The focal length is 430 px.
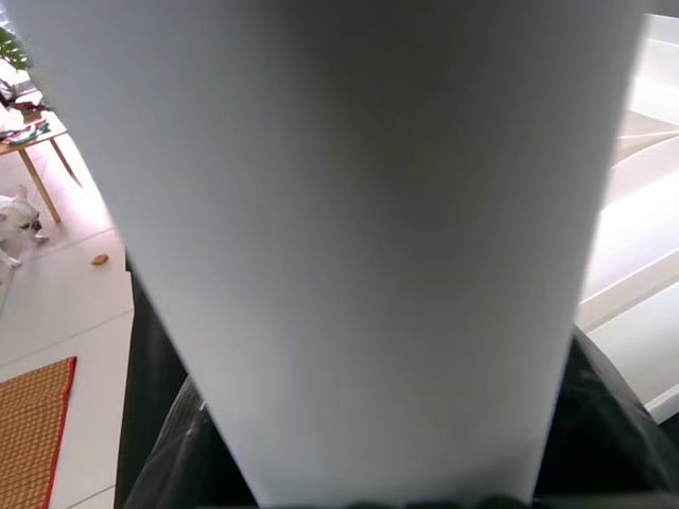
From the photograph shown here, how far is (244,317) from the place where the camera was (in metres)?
0.050

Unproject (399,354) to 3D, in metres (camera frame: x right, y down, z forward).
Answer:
(0.007, 0.012, 0.050)

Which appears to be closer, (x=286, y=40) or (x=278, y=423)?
(x=286, y=40)

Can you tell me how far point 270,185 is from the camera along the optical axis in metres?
0.041

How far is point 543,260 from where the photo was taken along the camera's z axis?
4.8 cm

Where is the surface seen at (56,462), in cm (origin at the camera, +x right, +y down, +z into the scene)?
(-63.1, 47.3, 95.2)

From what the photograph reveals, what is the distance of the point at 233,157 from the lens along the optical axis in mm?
40

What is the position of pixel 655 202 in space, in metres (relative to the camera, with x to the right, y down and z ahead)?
(0.207, -0.032, 0.283)

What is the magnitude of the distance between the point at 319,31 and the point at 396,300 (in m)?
0.027

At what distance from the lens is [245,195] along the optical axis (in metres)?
0.042

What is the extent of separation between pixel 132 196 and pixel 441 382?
0.042m

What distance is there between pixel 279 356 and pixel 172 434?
0.090 ft

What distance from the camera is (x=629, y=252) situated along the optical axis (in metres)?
0.264

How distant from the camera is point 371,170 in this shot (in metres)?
0.040

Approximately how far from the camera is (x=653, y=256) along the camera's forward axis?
261 mm

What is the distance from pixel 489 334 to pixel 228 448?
0.043 metres

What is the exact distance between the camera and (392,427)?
55 mm

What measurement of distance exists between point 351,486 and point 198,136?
51mm

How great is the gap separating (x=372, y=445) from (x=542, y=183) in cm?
3.9
